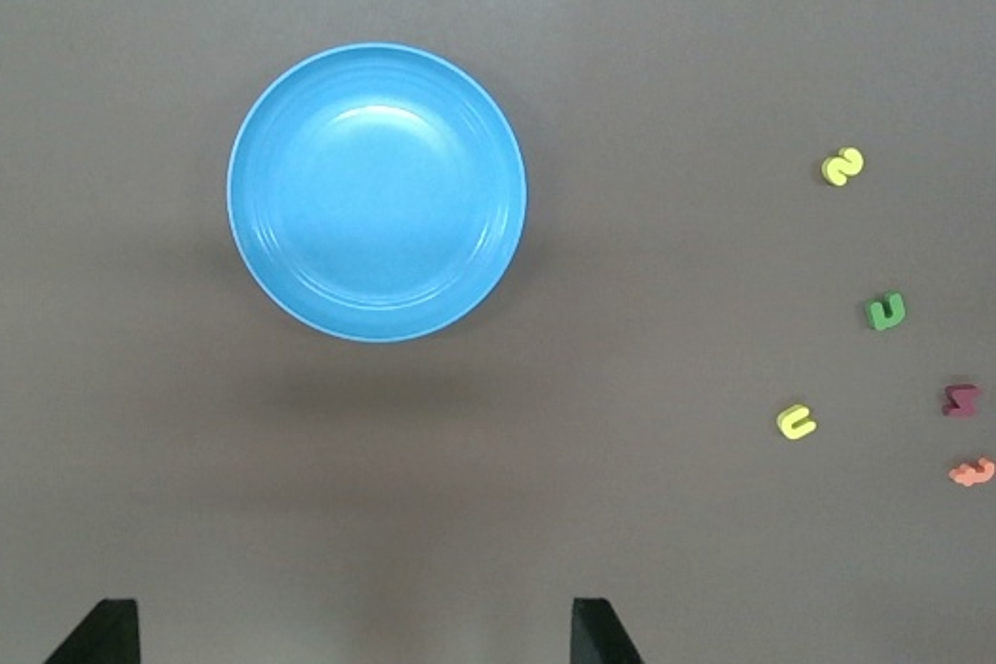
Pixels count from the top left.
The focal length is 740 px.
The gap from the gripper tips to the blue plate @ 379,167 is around 37.7 centimeters.
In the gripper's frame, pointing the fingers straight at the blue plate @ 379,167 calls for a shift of 0.6 centimeters left and 14.8 centimeters up.
